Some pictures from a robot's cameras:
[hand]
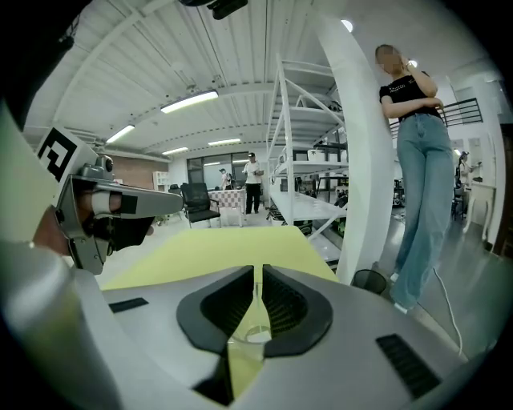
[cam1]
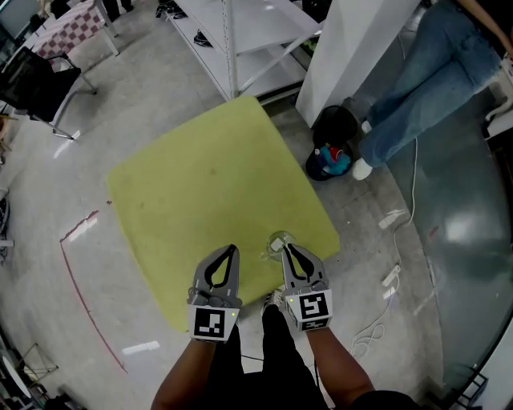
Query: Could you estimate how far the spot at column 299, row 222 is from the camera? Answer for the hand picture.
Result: That's 1.55 metres.
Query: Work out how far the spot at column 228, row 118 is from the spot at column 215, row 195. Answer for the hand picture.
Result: 2.51 metres or so.
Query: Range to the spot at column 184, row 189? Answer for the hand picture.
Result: It's about 2.05 metres away.
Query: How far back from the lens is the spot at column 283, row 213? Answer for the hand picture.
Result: Close to 1.14 metres.
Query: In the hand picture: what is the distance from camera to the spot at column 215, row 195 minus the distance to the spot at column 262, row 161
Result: Approximately -2.56 metres.
